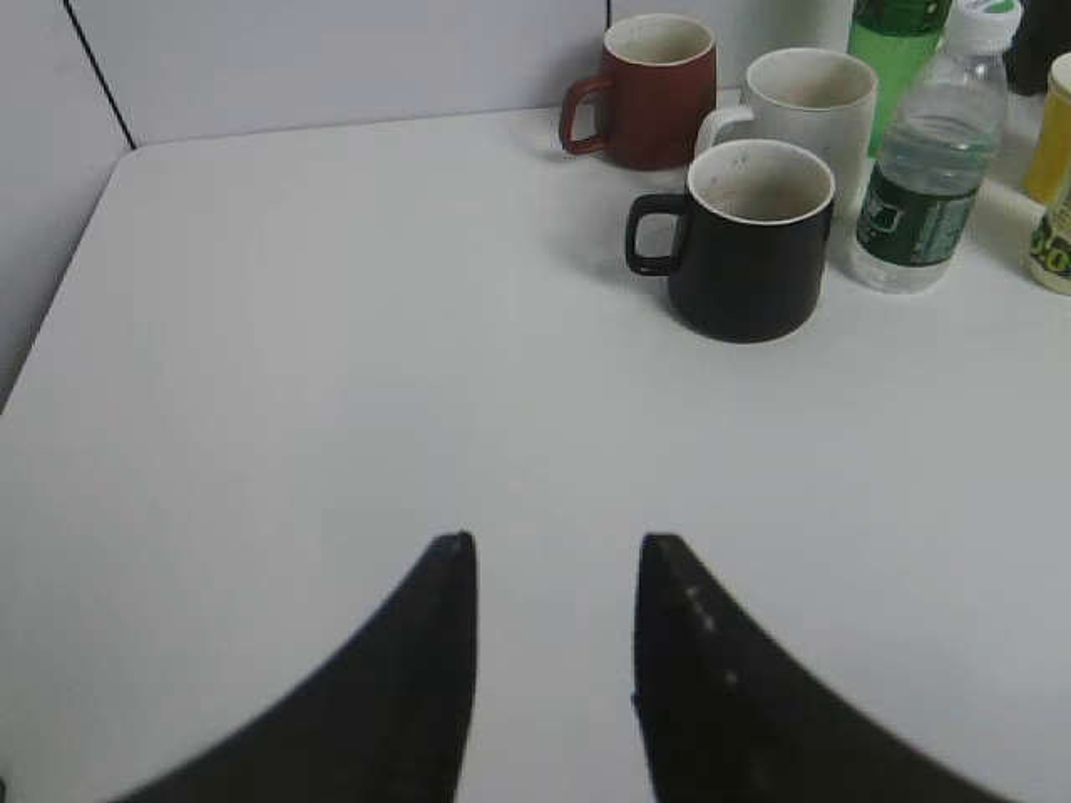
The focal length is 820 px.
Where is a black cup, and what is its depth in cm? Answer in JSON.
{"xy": [753, 238], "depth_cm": 43.1}
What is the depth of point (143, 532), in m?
0.415
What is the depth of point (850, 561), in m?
0.386
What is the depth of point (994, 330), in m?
0.484
